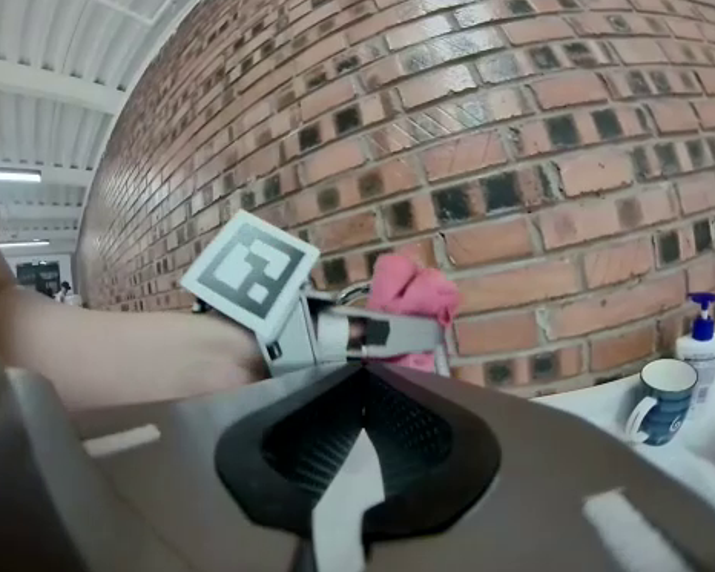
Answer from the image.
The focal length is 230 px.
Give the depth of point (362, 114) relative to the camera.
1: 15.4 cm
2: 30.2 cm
2
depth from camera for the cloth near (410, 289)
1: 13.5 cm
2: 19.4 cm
2
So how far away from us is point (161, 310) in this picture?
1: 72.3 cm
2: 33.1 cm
1
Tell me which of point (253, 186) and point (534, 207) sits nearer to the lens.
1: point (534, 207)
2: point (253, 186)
1
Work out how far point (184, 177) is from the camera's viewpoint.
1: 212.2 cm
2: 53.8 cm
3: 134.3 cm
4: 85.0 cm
2
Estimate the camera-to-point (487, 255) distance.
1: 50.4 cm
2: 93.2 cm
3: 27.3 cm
3
